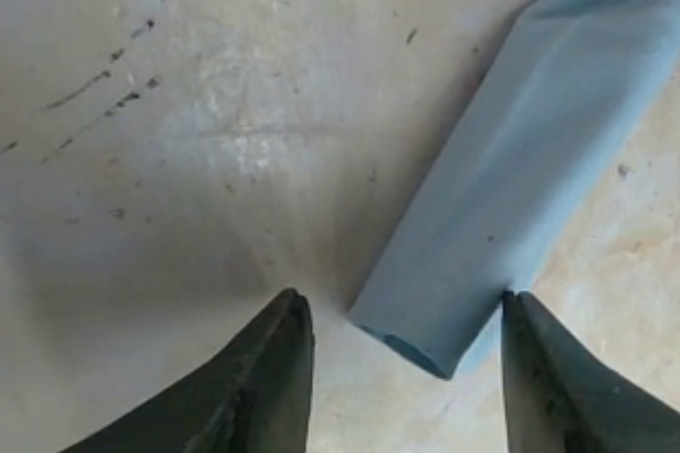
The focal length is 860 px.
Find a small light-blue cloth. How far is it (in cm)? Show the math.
Location: (589, 55)
Endpoints: (498, 52), (624, 135)
Size in pixels = √((624 - 498)² + (135 - 52)²) = 151 px
Physical size ≈ 2.9 cm
Distance from the camera = focal length × physical size / size in pixels = 860 × 2.9 / 151 = 16.5 cm
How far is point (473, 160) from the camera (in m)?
0.162
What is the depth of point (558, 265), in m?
0.197
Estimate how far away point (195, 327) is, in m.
0.148
